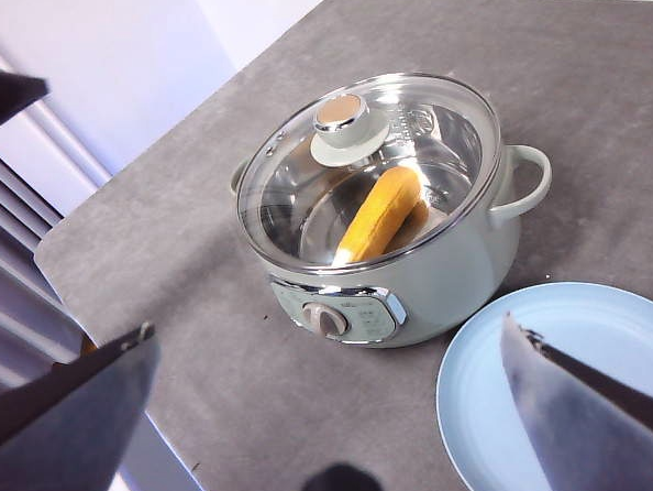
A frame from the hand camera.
Camera-wise, point 628,269 or point 209,184, which is closer?
(A) point 628,269
(B) point 209,184
Answer: A
Which of point 3,204 or point 202,295 is the shorter distance from the camera?
(A) point 3,204
(B) point 202,295
Answer: B
Please estimate how far point 208,400 lies from point 3,204.
(A) 55.0 cm
(B) 237.3 cm
(C) 26.5 cm
(D) 114.2 cm
Answer: D
Is point 208,400 nearer than 99 cm to the camera or not?
(A) No
(B) Yes
Answer: B
